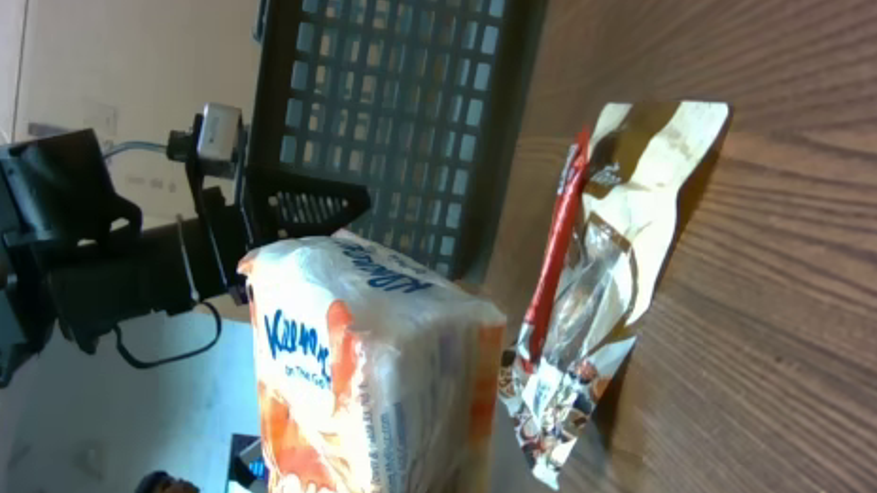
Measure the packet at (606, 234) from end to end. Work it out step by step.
Physical span ≈ 21.9 cm
Edges: (519, 447), (660, 105)
Span in pixels = sqrt((660 - 519)^2 + (447 - 105)^2) = 370 px
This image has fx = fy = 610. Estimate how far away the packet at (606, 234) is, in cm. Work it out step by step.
Depth = focal length * physical span / span in pixels = 610 * 21.9 / 370 = 36.1 cm
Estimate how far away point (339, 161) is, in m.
0.643
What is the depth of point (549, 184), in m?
0.535
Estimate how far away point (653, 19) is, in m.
0.388
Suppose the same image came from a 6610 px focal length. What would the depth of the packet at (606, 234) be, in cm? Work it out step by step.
Depth = focal length * physical span / span in pixels = 6610 * 21.9 / 370 = 391.2 cm
